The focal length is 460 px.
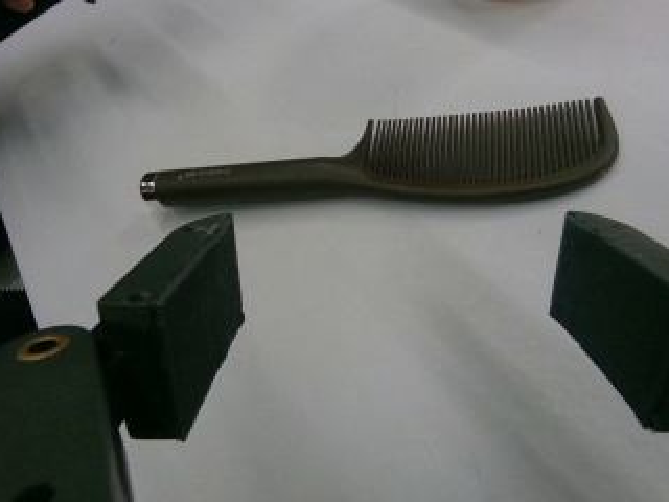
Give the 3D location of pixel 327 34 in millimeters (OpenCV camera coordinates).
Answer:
(-4, -135, 284)

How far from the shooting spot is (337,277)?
0.18 m

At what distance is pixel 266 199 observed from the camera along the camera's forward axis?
0.721 ft

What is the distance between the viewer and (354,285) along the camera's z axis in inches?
6.97

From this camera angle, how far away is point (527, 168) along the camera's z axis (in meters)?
0.17

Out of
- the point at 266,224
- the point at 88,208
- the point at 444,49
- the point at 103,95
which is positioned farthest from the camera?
the point at 103,95

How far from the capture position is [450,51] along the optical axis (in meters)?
0.23

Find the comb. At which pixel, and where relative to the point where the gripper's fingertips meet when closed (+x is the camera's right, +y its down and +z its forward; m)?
[414,162], offset (0.019, -0.047, 0.084)

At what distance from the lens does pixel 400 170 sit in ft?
0.64

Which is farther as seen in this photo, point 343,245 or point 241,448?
point 343,245

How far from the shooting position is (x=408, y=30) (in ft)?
0.84

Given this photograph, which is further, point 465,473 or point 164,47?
point 164,47

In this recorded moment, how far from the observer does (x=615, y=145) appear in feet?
0.54

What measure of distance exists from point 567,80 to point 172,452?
221 millimetres

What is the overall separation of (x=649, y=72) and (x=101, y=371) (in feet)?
0.72

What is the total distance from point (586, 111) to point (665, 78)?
35 mm

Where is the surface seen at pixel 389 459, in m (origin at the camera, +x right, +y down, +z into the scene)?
(0.017, 0.064, 0.138)

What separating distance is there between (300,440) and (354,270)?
0.214ft
